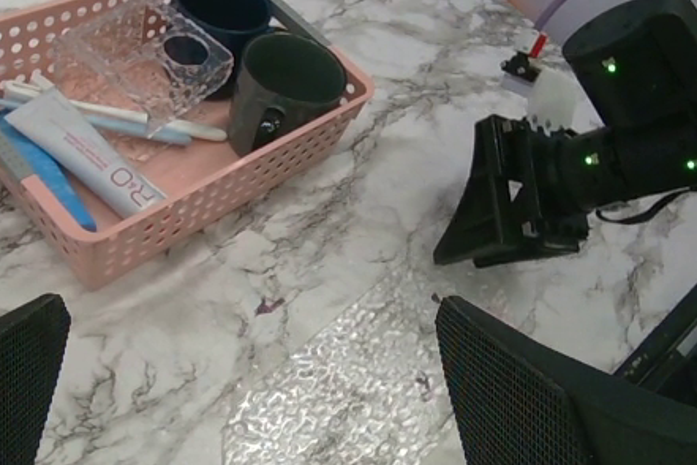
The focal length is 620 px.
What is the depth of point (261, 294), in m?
0.485
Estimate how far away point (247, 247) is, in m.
0.506
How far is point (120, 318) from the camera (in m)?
0.444
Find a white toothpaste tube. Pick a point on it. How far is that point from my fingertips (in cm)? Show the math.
Where the fingertips would meet: pixel (250, 311), depth ≈ 14.9 cm
White toothpaste tube: pixel (54, 125), depth ≈ 48.2 cm
Forward = object depth - fingertip depth = 48.2 - 14.9 = 33.3 cm
Right of the fingertips ≈ -16.8 cm
Down from the fingertips ≈ -10.2 cm
Straight-line distance = √(forward² + right² + down²) = √(33.3² + (-16.8)² + (-10.2)²) = 38.7 cm
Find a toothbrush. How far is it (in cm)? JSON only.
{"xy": [15, 89], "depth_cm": 49.4}
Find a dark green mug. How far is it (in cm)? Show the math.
Position in the image: (293, 81)
Edges: (231, 106), (332, 54)
Apparent span = √((332 - 231)² + (106 - 54)²) = 114 px
Real span ≈ 10.0 cm
Distance from the camera = focal length · real span / apparent span = 620 · 10.0 / 114 = 54.4 cm
